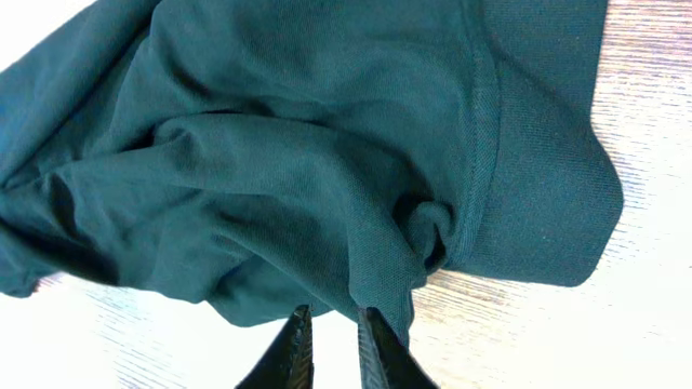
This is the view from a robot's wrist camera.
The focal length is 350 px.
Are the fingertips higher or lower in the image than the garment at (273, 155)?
lower
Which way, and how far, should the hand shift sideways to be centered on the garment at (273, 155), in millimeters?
left by 39 mm
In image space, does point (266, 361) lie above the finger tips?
no
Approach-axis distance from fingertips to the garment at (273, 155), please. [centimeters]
11.4 cm
